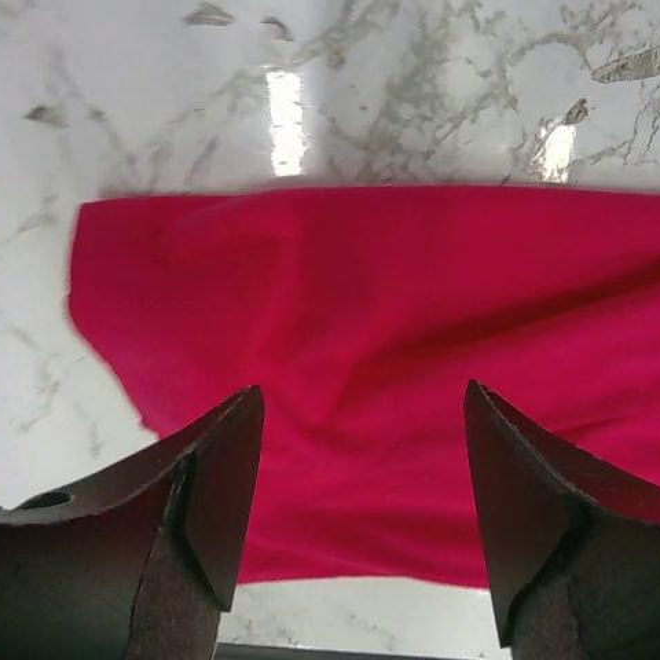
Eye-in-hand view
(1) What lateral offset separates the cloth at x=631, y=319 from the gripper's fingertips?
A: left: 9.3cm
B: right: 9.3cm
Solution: B
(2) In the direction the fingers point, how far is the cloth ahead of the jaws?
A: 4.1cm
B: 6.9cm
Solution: A
